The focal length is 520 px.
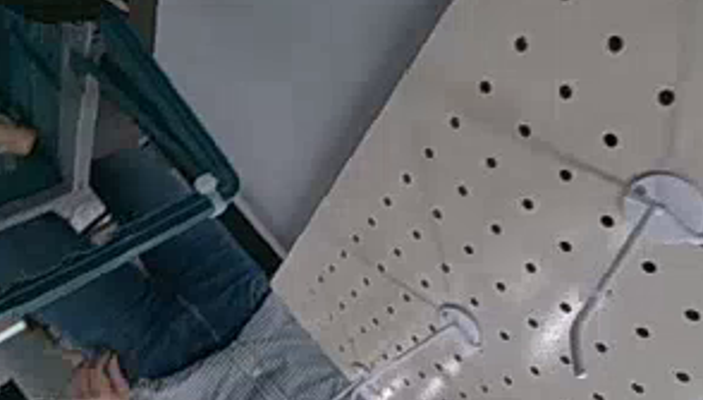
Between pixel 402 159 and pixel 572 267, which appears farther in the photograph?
pixel 402 159

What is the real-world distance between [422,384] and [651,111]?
0.984 ft

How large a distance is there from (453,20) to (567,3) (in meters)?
0.057

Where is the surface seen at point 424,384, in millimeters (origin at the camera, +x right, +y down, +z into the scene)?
(61, 154, 424)

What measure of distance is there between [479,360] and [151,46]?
44.5cm

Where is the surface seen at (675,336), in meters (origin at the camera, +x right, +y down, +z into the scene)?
(0.157, 0.066, 0.239)

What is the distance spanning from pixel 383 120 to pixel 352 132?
7.4 centimetres

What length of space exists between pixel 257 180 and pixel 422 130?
265 millimetres

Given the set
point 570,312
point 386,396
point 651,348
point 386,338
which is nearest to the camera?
point 651,348

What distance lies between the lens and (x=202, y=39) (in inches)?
18.64

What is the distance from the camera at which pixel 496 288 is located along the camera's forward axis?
311mm

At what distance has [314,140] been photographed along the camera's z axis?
1.391 feet

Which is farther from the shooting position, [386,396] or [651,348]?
[386,396]

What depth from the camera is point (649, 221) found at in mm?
219

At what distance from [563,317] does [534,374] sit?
60mm

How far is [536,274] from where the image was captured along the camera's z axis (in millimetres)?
283

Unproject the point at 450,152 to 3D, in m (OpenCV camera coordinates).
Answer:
(0.055, -0.026, 0.287)

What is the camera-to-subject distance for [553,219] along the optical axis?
0.259 m

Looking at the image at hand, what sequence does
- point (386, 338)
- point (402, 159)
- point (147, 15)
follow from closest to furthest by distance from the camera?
point (402, 159)
point (386, 338)
point (147, 15)

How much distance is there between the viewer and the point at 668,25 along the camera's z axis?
18.6 centimetres

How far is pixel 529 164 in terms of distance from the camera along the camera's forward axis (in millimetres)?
255

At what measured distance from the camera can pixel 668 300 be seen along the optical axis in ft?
0.767

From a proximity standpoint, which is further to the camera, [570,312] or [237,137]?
[237,137]
